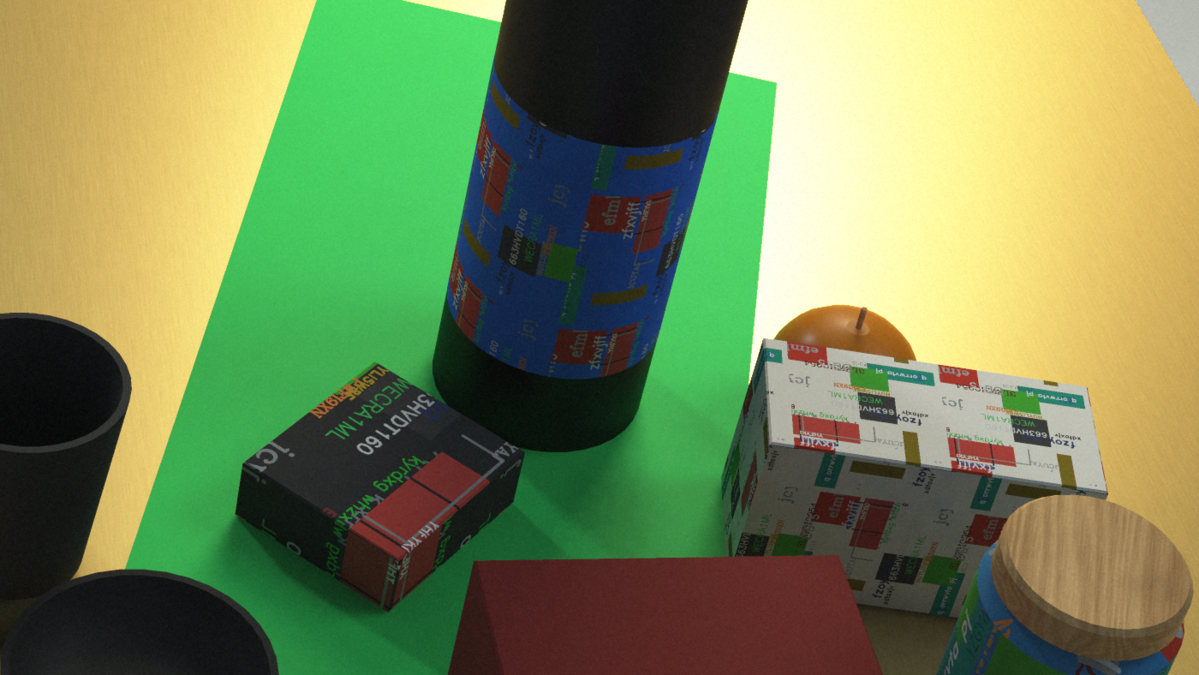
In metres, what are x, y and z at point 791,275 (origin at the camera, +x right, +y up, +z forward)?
(0.086, 0.028, 1.252)

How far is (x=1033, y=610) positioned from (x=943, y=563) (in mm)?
168

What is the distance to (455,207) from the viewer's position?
1.242 meters

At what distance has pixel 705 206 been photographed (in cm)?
127.8

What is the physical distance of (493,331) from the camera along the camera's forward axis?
1.101 meters

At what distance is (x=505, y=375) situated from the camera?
3.640 ft

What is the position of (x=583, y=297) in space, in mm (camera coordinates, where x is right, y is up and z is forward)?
(-6, 15, 1079)

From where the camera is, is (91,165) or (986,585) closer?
(986,585)

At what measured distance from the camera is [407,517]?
104.6cm

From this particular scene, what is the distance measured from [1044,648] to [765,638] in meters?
0.100

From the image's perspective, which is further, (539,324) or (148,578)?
(539,324)

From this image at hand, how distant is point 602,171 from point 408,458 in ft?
0.440

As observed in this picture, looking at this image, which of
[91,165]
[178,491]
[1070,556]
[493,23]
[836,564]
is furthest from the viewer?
[493,23]

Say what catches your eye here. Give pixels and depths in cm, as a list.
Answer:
- box (378, 485): 105.6 cm

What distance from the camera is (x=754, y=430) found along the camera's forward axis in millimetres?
1078

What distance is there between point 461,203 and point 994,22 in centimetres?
35.0

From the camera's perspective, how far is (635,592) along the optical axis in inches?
38.20

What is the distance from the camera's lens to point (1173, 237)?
4.367 ft
